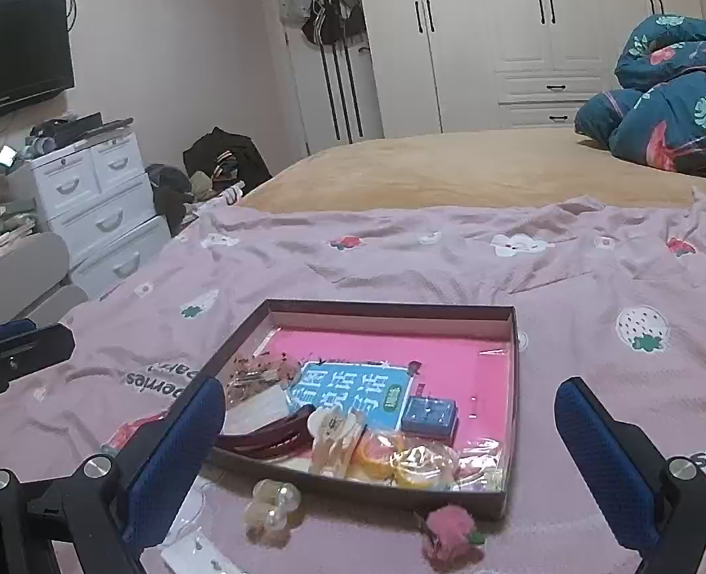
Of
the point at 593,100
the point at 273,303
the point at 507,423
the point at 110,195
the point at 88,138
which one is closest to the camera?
the point at 507,423

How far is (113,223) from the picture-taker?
140.3 cm

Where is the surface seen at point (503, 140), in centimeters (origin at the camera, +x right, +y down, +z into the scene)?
(55.2, -54.1, 137.2)

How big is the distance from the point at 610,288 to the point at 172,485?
49.5 cm

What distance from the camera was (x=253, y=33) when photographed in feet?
9.058

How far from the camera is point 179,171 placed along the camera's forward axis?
1853 millimetres

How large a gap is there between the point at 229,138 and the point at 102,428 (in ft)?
7.422

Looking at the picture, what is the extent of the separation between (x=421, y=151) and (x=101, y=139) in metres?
1.245

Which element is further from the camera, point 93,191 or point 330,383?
point 93,191

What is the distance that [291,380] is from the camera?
41.2 cm

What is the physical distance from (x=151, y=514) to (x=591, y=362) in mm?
381

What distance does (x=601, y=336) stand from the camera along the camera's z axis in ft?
1.192

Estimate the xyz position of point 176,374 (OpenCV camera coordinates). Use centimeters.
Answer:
(-21.1, 10.4, 44.8)

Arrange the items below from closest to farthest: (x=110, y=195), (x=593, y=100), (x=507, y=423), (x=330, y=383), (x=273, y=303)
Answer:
1. (x=507, y=423)
2. (x=330, y=383)
3. (x=273, y=303)
4. (x=593, y=100)
5. (x=110, y=195)

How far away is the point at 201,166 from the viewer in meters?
2.204

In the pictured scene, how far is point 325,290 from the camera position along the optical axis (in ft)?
1.863

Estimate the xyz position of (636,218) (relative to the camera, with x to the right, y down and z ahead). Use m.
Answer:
(0.483, -0.113, 0.572)

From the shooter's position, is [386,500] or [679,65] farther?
[679,65]

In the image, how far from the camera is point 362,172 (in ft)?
3.994

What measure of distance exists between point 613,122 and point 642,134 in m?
0.178

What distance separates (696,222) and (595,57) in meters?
2.197

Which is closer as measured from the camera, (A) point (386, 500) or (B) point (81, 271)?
(A) point (386, 500)

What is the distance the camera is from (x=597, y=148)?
1.136 m
